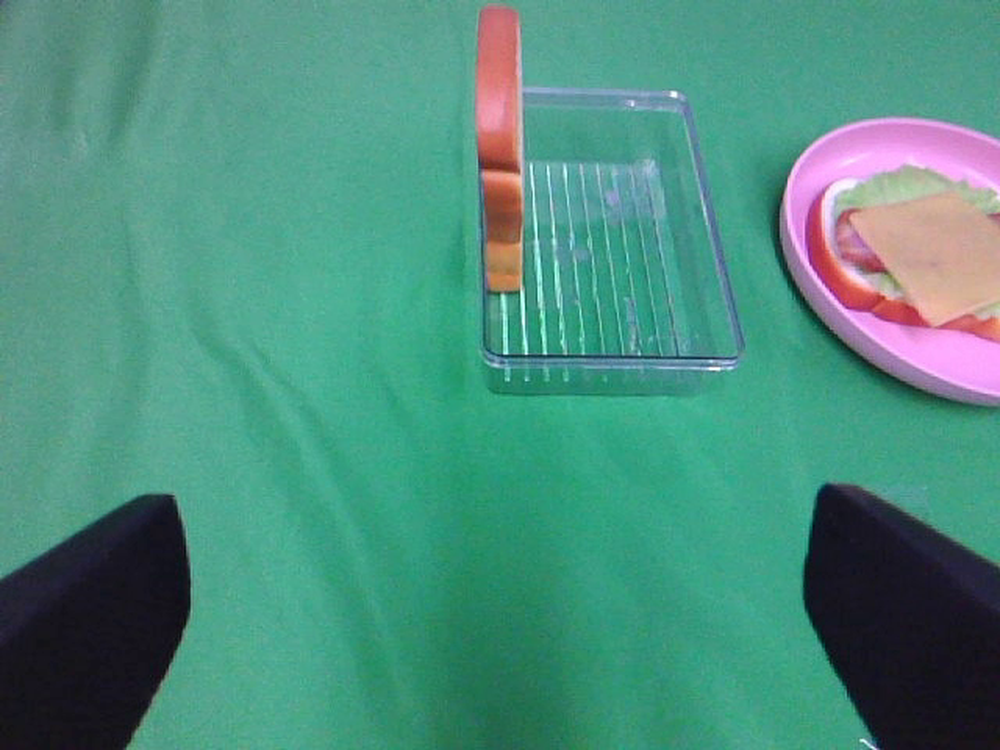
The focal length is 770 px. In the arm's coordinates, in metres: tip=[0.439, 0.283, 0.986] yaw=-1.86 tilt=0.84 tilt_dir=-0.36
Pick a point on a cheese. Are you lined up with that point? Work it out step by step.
Cheese: at (935, 242)
Spot straight below the gripper: (434, 669)
Error right in the image ≈ 0.280 m
Error up in the image ≈ 0.233 m
Image right, in the arm's axes = (cos(yaw), sin(yaw)) = (cos(-1.86), sin(-1.86)) = (-0.285, -0.958)
Image up, in the arm's axes = (-sin(yaw), cos(yaw)) = (0.958, -0.285)
Move = error right × image right + error up × image up = 0.280 × (-0.285, -0.958) + 0.233 × (0.958, -0.285) = (0.143, -0.335) m
New position = tip + move = (0.439, 0.283) + (0.143, -0.335) = (0.582, -0.052) m
Length of the move = √(0.143² + (-0.335)²) = 0.364 m
Lined up (within 0.02 m)? 0.364 ≥ 0.02, so no
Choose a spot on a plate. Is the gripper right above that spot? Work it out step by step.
Plate: at (946, 363)
Spot straight below the gripper: (434, 669)
Error right in the image ≈ 0.284 m
Error up in the image ≈ 0.165 m
Image right, in the arm's axes = (cos(yaw), sin(yaw)) = (cos(-1.86), sin(-1.86)) = (-0.285, -0.958)
Image up, in the arm's axes = (-sin(yaw), cos(yaw)) = (0.958, -0.285)
Move = error right × image right + error up × image up = 0.284 × (-0.285, -0.958) + 0.165 × (0.958, -0.285) = (0.077, -0.319) m
New position = tip + move = (0.439, 0.283) + (0.077, -0.319) = (0.516, -0.036) m
Length of the move = √(0.077² + (-0.319)²) = 0.328 m
Lined up (within 0.02 m)? 0.328 ≥ 0.02, so no
